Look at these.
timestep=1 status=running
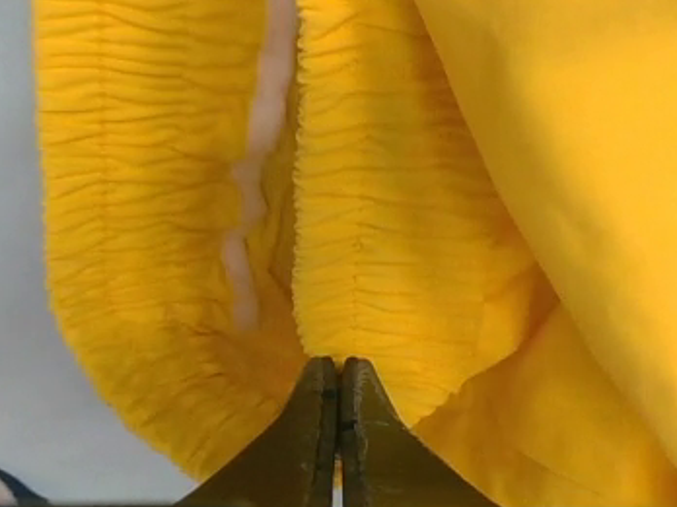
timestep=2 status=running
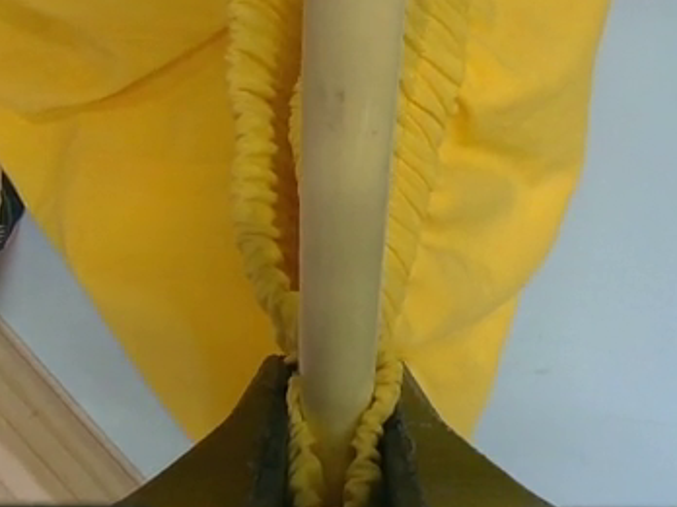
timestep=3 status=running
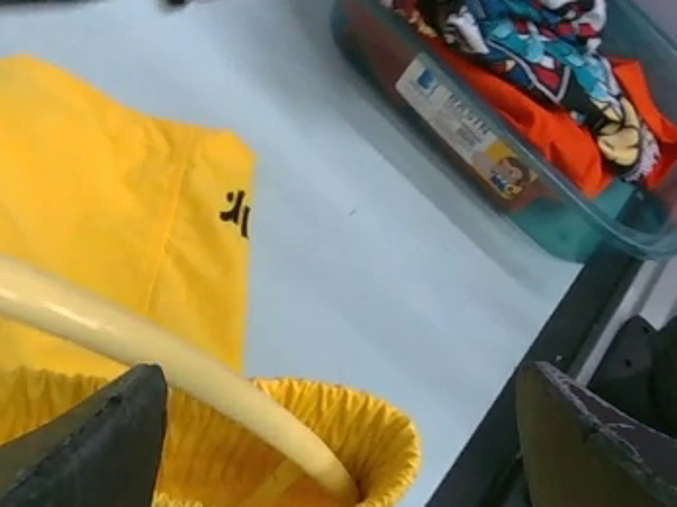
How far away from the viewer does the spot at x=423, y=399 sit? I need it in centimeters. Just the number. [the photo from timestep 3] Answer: 50.5
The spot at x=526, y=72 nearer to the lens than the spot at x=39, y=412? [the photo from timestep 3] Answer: No
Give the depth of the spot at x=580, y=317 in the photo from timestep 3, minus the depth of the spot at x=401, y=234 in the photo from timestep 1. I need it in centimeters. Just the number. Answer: 43.1
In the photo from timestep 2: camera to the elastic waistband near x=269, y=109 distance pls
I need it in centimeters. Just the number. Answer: 13.7
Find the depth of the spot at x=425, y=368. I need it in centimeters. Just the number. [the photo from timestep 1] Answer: 17.7
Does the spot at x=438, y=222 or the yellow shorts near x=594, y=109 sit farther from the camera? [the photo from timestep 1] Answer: spot at x=438, y=222
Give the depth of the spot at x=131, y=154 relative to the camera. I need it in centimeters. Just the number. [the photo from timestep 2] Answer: 29.4
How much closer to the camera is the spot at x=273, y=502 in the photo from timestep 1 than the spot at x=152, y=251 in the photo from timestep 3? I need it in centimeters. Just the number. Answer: 37.7
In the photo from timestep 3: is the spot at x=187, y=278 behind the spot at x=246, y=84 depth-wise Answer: No
